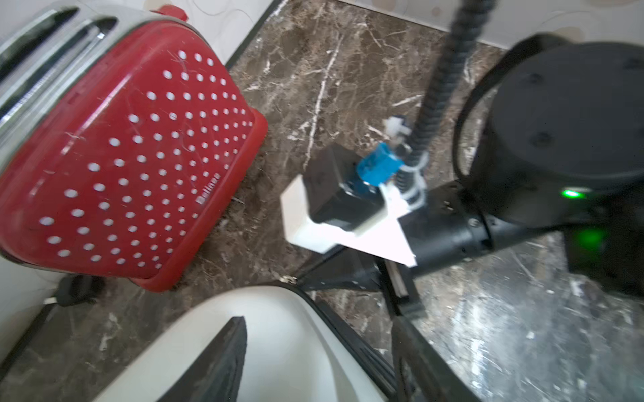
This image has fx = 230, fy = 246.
Question: Estimate how far from the lens the spot at (x=289, y=147) is. [cm]
Answer: 36.3 cm

Question: Camera-to-spot at (x=323, y=179) range in cm?
Answer: 10.2 cm

Question: Find the distance between the spot at (x=117, y=247) and the camera. [cm]
Answer: 22.0 cm

Question: What's the z-distance of the spot at (x=113, y=220) from the camera in cm?
Answer: 20.7 cm

Question: What's the z-distance of the spot at (x=112, y=242) from the camera in cm?
Answer: 21.4 cm

